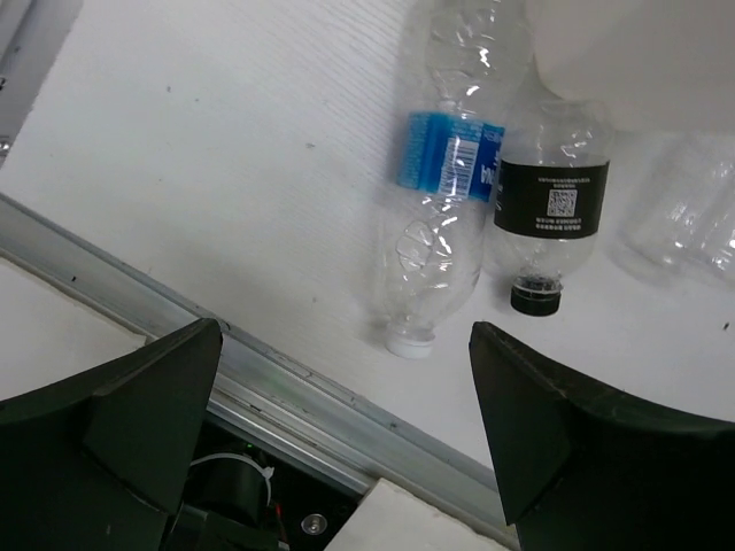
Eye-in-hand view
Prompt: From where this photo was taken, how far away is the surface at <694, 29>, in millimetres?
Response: about 165 mm

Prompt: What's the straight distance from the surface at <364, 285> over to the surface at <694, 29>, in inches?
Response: about 8.6 in

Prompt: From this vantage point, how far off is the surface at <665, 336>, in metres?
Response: about 0.352 m

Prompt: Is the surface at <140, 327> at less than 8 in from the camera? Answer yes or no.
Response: no

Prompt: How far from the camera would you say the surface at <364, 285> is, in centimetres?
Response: about 32.0 cm

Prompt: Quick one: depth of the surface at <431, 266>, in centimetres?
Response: about 27.2 cm

